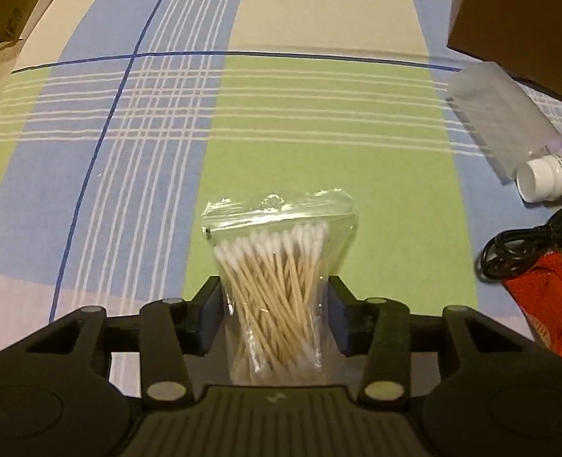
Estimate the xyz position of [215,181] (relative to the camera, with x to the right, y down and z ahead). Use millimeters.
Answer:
(-36, -26, 199)

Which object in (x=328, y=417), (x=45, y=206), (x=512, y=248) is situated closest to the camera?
(x=328, y=417)

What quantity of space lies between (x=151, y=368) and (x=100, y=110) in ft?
0.684

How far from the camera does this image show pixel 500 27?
0.196m

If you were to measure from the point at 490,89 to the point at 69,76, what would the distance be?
30.3 cm

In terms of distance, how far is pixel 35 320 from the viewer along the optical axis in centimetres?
16.7

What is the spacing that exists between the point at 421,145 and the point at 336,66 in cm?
7.9

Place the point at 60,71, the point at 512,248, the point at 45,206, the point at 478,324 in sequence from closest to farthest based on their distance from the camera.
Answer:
1. the point at 478,324
2. the point at 512,248
3. the point at 45,206
4. the point at 60,71

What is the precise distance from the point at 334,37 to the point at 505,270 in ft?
0.632

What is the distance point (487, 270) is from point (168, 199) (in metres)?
0.170

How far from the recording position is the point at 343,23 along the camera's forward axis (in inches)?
9.68

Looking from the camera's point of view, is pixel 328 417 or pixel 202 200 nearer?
pixel 328 417

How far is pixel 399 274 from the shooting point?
0.177 meters

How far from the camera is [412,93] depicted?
22.0 cm

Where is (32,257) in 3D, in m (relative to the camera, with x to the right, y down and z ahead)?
(-0.144, 0.020, 0.182)

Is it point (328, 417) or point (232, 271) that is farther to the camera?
point (232, 271)

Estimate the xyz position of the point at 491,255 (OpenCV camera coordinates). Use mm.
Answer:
(102, 15, 161)

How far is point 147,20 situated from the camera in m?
0.254

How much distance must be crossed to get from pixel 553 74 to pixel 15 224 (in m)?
0.387

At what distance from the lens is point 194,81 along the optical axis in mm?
228

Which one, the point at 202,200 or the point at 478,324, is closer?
the point at 478,324

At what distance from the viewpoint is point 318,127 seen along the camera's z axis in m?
0.211

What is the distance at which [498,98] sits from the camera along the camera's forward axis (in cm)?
19.4
